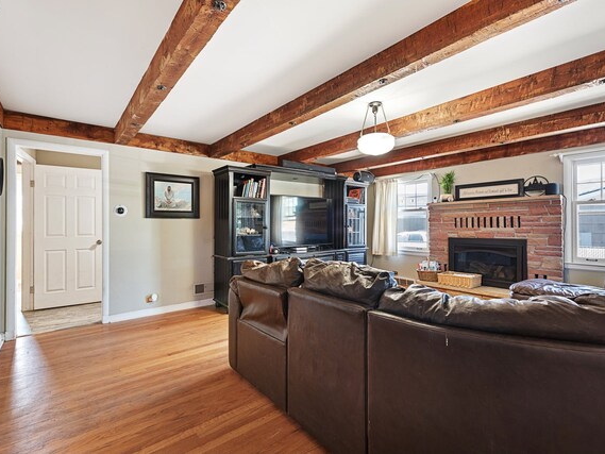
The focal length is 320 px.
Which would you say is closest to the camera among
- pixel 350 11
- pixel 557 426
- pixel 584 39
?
pixel 557 426

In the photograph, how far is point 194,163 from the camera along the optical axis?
4.48 m

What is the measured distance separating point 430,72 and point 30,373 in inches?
157

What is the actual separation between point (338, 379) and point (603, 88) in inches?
137

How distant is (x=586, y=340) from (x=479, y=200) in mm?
4168

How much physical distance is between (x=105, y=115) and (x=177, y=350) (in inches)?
102

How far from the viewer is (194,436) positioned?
69.5 inches

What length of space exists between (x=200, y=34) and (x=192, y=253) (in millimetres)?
3297

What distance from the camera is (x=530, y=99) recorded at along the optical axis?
271 centimetres

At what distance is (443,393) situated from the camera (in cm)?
119

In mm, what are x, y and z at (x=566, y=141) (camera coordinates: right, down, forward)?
(3362, -1087, 4162)

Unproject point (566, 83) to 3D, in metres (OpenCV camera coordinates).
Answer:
(2.02, -1.10, 2.50)

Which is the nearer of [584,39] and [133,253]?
[584,39]

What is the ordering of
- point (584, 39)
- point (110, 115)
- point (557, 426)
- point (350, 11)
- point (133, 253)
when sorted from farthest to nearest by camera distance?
point (133, 253) → point (110, 115) → point (584, 39) → point (350, 11) → point (557, 426)

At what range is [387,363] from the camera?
4.44 ft

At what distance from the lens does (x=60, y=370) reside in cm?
252

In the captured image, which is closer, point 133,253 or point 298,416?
point 298,416

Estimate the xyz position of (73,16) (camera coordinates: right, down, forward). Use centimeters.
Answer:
(-133, -122, 179)

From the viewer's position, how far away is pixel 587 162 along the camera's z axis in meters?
4.14

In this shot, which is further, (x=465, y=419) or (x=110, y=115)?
(x=110, y=115)

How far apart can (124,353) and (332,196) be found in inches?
156

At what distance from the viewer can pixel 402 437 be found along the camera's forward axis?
1.30m

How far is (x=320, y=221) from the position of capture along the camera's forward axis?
18.2ft
